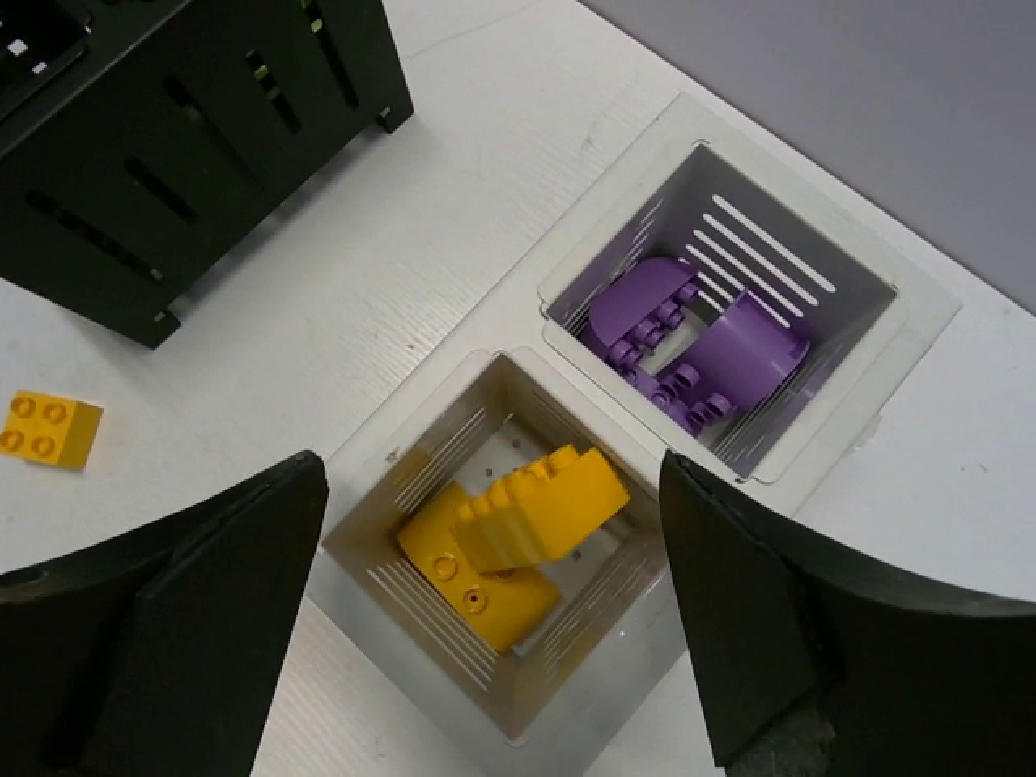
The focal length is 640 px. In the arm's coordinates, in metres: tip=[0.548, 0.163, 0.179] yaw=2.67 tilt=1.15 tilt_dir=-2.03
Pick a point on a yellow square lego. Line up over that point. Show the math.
Yellow square lego: pixel (49, 429)
Spot straight below the gripper: (512, 519)
Gap right in the picture ~ -0.219 m
Gap up in the picture ~ 0.038 m
Picture right, in the arm's axes = (cos(yaw), sin(yaw)) = (cos(2.67), sin(2.67)) = (-0.891, 0.454)
Picture up, in the arm's axes = (-sin(yaw), cos(yaw)) = (-0.454, -0.891)
Move = gap right * picture right + gap up * picture up = -0.219 * (-0.891, 0.454) + 0.038 * (-0.454, -0.891) = (0.178, -0.133) m
New position = tip + move = (0.548, 0.163) + (0.178, -0.133) = (0.726, 0.030) m
Distance to move = sqrt(0.178**2 + (-0.133)**2) = 0.222 m
Lined up before moving (within 0.02 m)? 0.222 >= 0.02, so no
